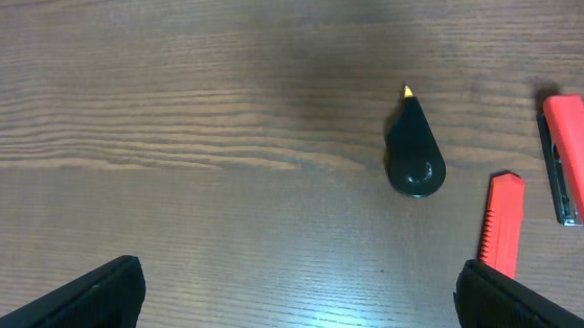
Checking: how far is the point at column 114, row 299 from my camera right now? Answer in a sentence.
Seen from the camera, the point at column 114, row 299 lies at a depth of 8.6 cm.
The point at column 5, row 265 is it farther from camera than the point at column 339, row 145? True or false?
true
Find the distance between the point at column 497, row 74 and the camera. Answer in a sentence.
The point at column 497, row 74 appears at a camera distance of 29.3 cm.
